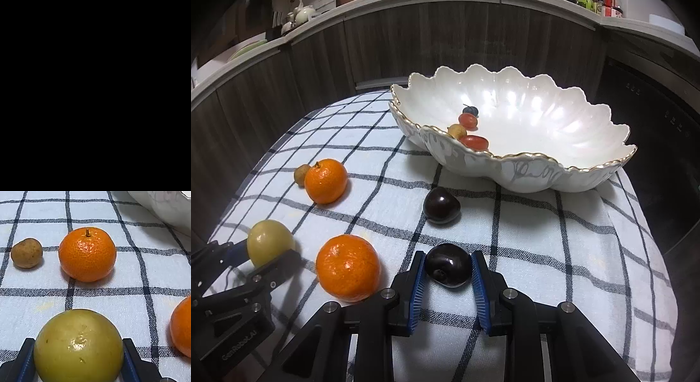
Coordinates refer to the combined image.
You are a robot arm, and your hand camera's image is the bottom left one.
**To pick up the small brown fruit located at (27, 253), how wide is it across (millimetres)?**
I'd estimate 28 millimetres.

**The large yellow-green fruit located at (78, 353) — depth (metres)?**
Looks like 0.088 metres.

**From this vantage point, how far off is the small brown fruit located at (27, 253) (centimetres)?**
Estimated at 16.8 centimetres.

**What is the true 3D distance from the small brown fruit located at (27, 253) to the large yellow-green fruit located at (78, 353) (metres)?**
I get 0.107 metres.

